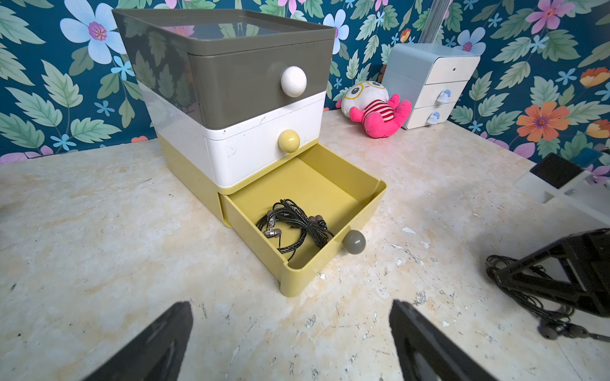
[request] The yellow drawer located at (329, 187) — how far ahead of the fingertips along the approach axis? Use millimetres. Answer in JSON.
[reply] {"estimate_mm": 280}
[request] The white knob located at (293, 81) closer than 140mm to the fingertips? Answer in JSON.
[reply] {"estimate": false}
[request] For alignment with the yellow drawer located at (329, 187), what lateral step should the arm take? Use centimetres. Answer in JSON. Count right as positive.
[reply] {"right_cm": 6.1}
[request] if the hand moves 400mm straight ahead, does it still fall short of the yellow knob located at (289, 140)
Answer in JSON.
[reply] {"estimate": false}
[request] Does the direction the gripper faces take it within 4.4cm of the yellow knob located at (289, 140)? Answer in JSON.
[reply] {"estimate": true}
